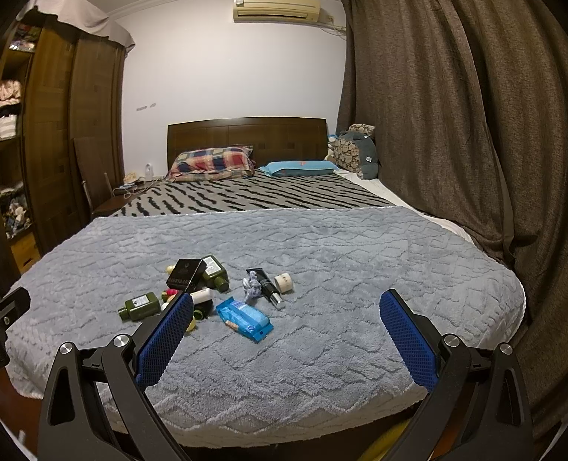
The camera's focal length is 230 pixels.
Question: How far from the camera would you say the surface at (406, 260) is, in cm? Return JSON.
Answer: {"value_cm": 51.9}

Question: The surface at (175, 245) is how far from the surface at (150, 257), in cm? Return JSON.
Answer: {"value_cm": 9.1}

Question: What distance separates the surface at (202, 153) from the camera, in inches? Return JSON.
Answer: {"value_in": 63.8}

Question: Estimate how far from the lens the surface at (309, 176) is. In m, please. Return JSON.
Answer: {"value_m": 1.675}

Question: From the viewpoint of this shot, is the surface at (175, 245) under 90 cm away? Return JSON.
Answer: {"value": true}

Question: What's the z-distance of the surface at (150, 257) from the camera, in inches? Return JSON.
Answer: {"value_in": 21.0}

